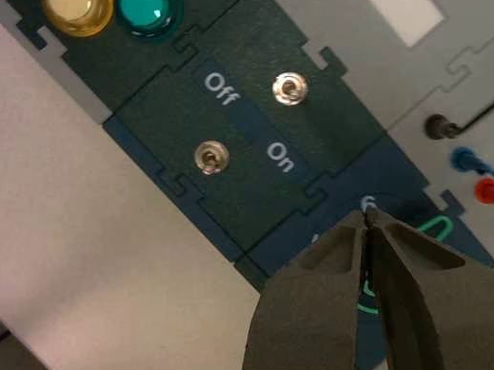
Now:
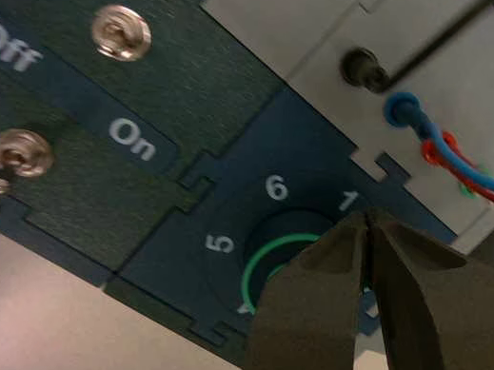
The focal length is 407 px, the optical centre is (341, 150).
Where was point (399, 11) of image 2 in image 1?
[466, 94]
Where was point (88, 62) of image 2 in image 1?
[267, 104]
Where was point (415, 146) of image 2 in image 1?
[471, 188]
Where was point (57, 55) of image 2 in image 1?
[248, 98]
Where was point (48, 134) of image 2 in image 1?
[230, 146]
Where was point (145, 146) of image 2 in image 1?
[287, 162]
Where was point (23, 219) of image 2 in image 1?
[197, 202]
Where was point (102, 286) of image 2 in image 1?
[233, 262]
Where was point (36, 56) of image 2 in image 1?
[236, 97]
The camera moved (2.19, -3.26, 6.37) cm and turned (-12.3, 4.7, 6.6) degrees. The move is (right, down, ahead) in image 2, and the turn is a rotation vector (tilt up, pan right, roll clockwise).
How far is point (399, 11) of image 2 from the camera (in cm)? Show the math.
In image 1: (466, 94)
Lens distortion: small
With the camera's turn undone = (466, 94) rotated by (12.3, -4.7, -6.6) degrees = (424, -10)
Parallax in x = 424 - 399 = 25 px
Pixels from centre = 424 - 341 = 83 px
Depth = (focal length · move right - pixels from centre · move ahead) / parallax = (407 · 2.19 - 83 · 6.37) / 25 = (891.33 - 528.71) / 25 = 362.62 / 25 = 14.5 cm
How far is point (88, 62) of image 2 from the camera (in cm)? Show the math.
In image 1: (267, 104)
Lens distortion: small
With the camera's turn undone = (267, 104) rotated by (12.3, -4.7, -6.6) degrees = (217, 22)
Parallax in x = 217 - 88 = 129 px
Pixels from centre = 217 - 341 = -124 px
Depth = (focal length · move right - pixels from centre · move ahead) / parallax = (407 · 2.19 - (-124) · 6.37) / 129 = (891.33 - (-789.88)) / 129 = 1681.21 / 129 = 13.0 cm
